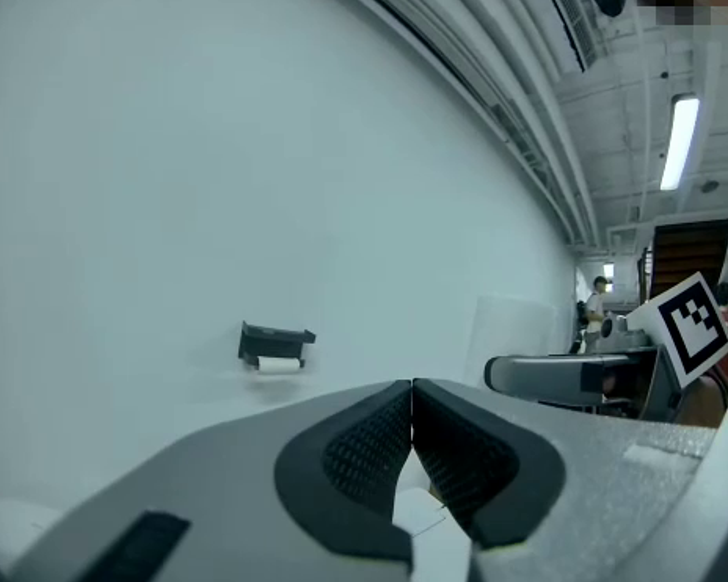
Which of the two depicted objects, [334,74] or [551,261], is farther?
[551,261]

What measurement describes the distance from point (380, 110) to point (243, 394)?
44.04 inches

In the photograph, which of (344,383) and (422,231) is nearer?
(344,383)

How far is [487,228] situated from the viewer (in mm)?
1307

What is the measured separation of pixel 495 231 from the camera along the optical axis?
1.364 meters

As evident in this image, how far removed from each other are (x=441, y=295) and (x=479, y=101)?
129.8 centimetres

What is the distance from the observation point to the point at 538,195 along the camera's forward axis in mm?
2024

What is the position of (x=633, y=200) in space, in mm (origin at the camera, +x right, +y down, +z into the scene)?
(3312, -1042, 1632)

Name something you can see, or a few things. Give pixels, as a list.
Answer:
- holder (275, 339)

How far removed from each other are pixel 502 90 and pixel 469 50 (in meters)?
0.372

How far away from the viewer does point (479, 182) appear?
126.3 cm

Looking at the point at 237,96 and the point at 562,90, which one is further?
the point at 562,90

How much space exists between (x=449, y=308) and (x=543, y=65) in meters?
1.522

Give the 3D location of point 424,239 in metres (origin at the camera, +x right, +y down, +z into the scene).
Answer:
(0.259, -0.224, 0.984)

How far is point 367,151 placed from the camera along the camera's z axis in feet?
2.641

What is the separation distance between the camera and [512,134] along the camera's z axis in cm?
139.2

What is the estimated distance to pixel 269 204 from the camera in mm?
638

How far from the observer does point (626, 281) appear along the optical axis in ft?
10.778
